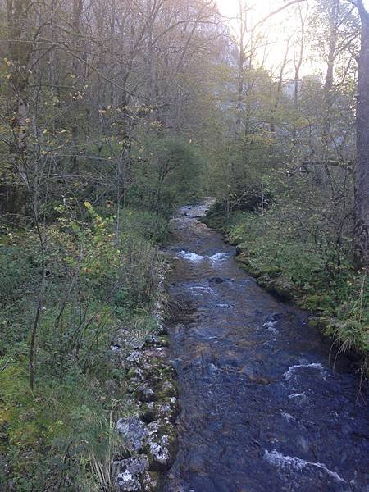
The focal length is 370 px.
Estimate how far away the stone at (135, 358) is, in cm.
583.6
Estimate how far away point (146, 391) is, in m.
5.070
